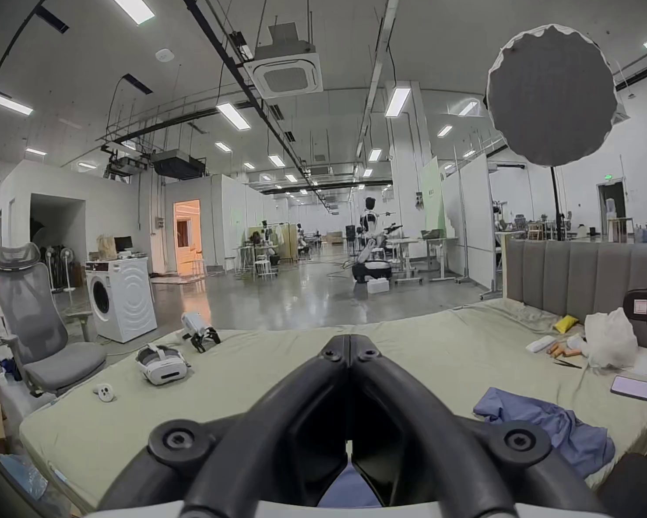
d(the surface at <320, 180>, the surface at <337, 286>): 4.4 m
the surface at <422, 151> to the surface at <536, 266> straight line: 5.9 m
the surface at <320, 180> camera range: 7.7 m
lens-to-surface at <536, 266> distance: 0.9 m
farther target (the surface at <337, 286>, the surface at <266, 333>): the surface at <337, 286>
the surface at <422, 151> distance from lens: 5.8 m
distance camera to the surface at <159, 396>: 0.6 m
distance the surface at <557, 155> to the surface at <159, 396>: 2.2 m
